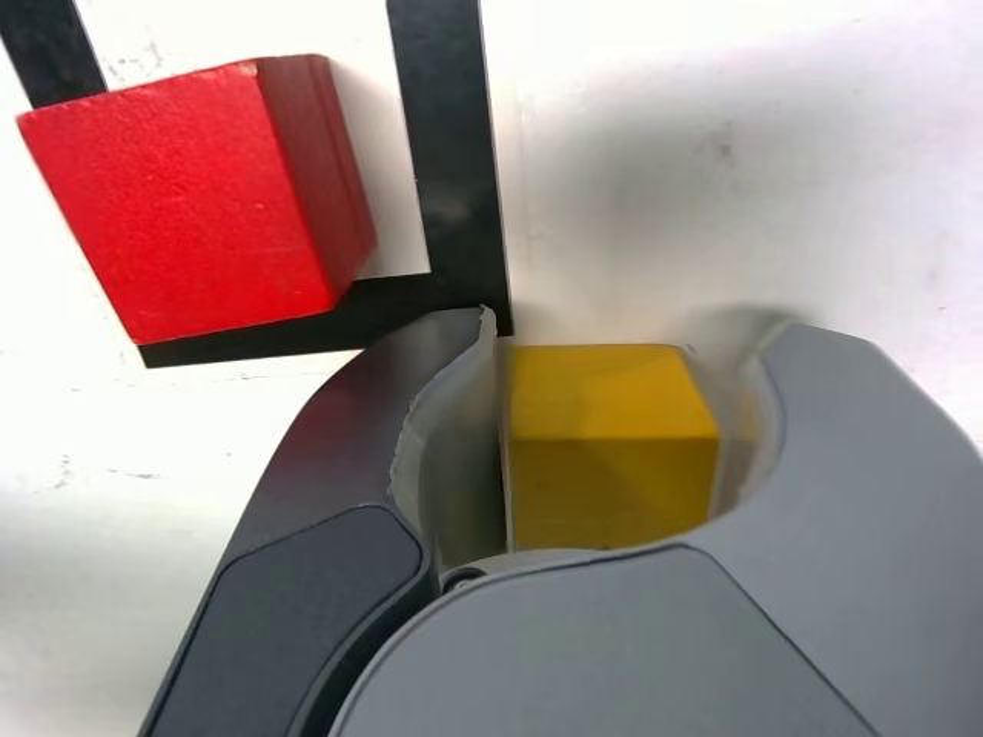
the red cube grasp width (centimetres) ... 5.3
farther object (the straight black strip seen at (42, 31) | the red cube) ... straight black strip
